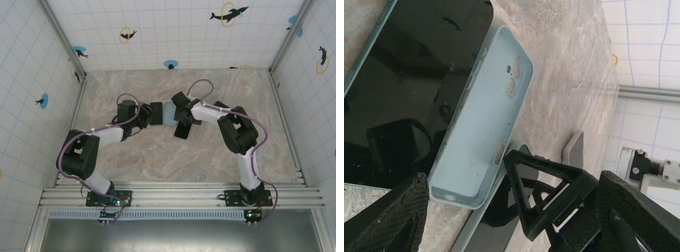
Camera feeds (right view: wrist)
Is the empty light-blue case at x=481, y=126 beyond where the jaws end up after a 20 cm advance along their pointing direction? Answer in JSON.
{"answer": false}
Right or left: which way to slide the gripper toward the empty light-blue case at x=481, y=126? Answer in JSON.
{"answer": "left"}
